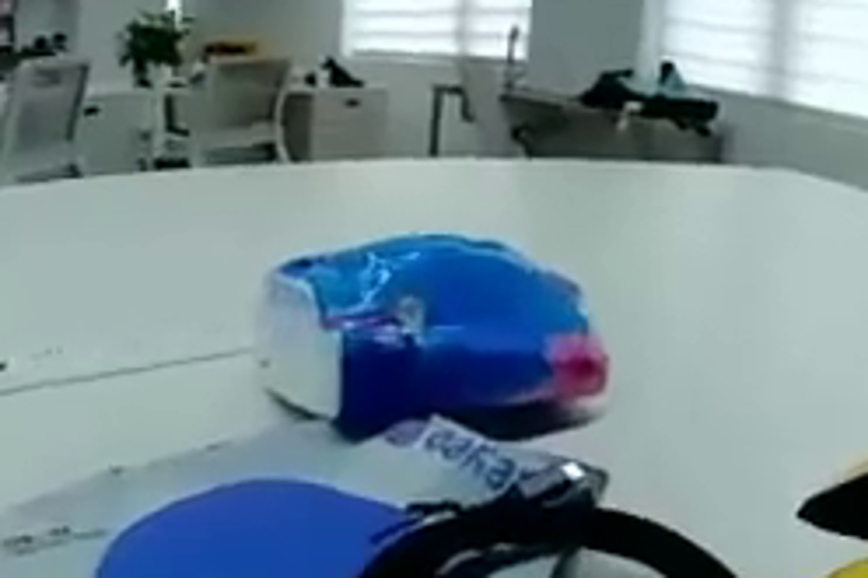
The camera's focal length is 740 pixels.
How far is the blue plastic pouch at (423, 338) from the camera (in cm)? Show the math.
Physical size ≈ 15.8 cm
Endpoints: (257, 338), (600, 338)
Apparent size = 600 − 257 = 343 px
Depth = focal length × physical size / apparent size = 740 × 15.8 / 343 = 34.1 cm
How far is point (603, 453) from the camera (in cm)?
31.4
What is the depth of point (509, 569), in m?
0.218
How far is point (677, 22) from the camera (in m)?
2.458
